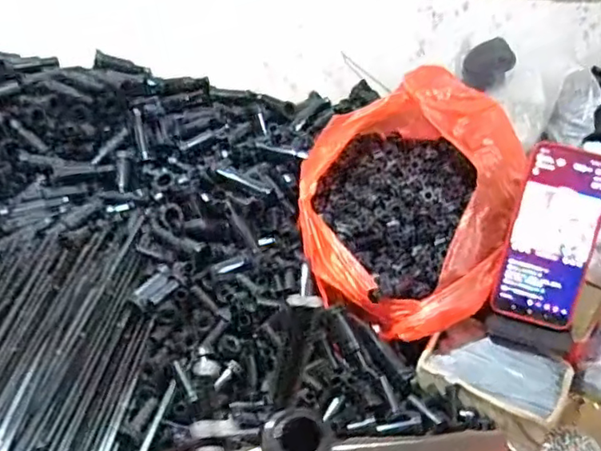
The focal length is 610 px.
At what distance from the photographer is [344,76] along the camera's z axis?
85.9cm

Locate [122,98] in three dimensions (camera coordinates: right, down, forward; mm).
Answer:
(-212, -154, 792)

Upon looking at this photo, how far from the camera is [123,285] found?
1.858 feet

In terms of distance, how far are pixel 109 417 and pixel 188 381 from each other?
0.064 meters

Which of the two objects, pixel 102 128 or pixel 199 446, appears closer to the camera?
pixel 199 446

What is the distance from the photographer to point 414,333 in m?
0.537

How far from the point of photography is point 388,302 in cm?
53.8

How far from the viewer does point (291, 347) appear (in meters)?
0.537

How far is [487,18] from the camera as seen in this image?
2.723ft

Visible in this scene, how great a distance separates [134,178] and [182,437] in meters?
0.358

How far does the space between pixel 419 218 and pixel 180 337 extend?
0.253 meters

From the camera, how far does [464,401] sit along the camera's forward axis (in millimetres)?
526

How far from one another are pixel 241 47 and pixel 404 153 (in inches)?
11.36

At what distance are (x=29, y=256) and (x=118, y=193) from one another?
0.162 meters

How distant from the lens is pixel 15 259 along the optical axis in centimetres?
57.7

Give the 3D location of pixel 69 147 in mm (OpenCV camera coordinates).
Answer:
(-264, -89, 759)

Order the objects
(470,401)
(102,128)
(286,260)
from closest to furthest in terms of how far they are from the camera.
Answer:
1. (470,401)
2. (286,260)
3. (102,128)

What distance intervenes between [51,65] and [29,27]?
2.15 inches

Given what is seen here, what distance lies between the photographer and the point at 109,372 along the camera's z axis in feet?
1.664

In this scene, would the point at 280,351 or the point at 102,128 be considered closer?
the point at 280,351

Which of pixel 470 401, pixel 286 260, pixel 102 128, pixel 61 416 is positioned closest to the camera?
pixel 61 416

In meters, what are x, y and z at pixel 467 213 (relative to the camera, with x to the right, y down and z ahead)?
(0.160, -0.011, 0.567)
